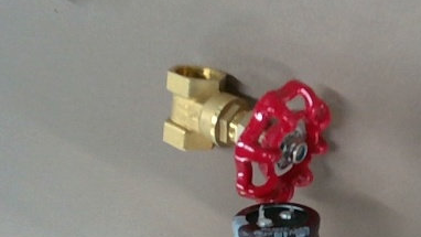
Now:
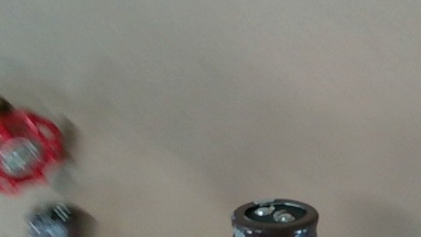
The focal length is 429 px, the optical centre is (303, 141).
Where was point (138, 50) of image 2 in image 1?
out of view
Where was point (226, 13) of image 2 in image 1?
out of view
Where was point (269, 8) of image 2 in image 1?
out of view
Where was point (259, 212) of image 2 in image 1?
moved
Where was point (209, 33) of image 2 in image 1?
out of view
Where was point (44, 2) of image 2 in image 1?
out of view
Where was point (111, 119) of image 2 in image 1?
[405, 81]
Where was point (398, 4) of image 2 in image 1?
out of view
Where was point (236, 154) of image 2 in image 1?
out of view
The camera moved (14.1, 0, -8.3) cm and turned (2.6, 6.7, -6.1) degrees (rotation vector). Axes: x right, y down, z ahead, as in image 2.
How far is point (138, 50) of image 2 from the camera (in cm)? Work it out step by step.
Match in image 1: out of view, so can't triangulate
Estimated depth: about 24.8 cm
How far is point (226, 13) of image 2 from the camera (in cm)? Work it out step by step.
Match in image 1: out of view, so can't triangulate
Estimated depth: about 23.2 cm
